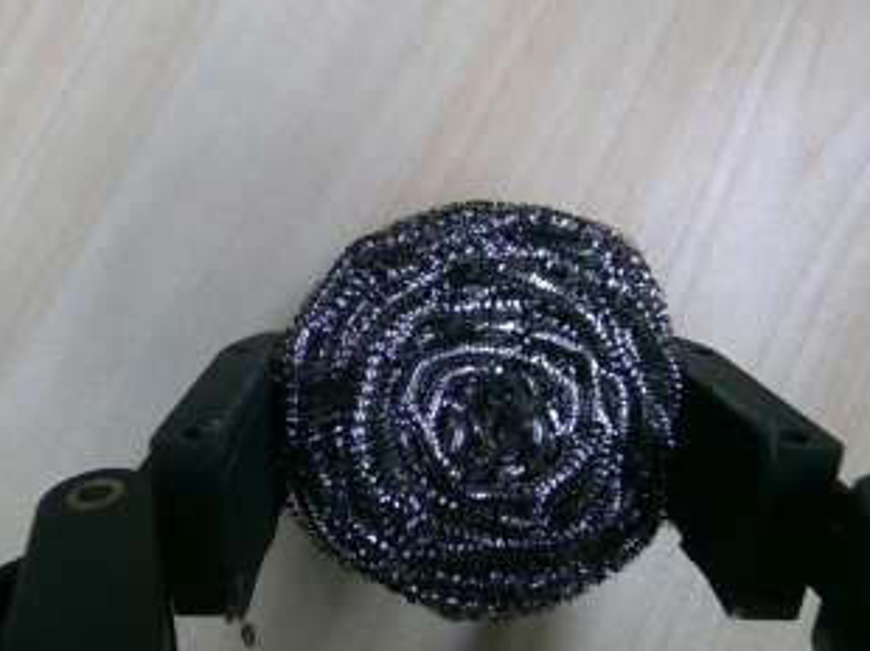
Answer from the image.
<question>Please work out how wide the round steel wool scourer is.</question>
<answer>Looks like 5.4 cm.</answer>
